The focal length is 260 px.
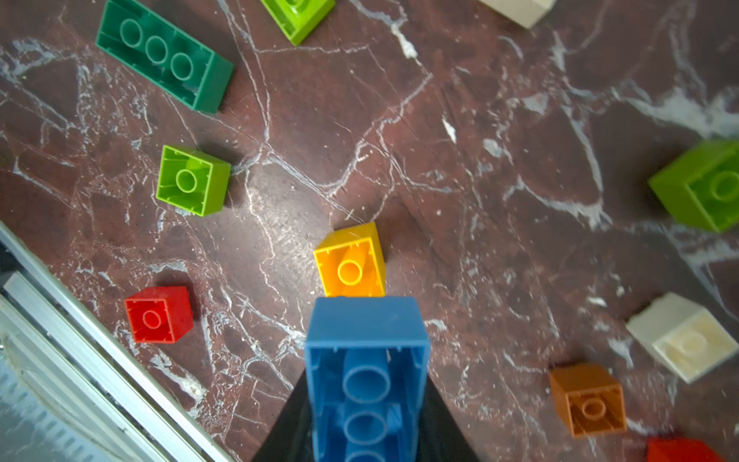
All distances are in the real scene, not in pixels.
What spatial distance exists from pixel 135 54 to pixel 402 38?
0.507 ft

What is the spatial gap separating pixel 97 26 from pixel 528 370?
36.0 cm

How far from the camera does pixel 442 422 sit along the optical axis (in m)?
0.066

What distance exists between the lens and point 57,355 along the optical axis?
22.2 centimetres

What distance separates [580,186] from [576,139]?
1.05 inches

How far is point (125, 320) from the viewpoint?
21.1 cm

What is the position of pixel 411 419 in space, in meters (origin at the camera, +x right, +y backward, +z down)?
(0.014, -0.074, 0.051)

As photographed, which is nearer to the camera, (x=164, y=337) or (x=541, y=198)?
(x=541, y=198)

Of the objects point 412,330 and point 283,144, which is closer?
point 412,330

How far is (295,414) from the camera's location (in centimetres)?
7.0

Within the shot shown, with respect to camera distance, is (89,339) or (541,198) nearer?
(541,198)

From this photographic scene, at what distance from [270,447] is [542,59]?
0.202m

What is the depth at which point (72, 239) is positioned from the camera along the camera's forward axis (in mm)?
199

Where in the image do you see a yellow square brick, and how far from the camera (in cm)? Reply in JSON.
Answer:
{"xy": [349, 262], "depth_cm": 14.0}

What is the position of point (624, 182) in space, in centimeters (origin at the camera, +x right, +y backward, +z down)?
(15.6, -15.4, -2.5)

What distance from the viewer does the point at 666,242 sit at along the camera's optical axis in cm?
15.9

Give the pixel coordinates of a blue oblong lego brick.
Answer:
[366,360]

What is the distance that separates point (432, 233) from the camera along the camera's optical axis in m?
0.172

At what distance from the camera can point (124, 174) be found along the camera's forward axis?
18.5 centimetres
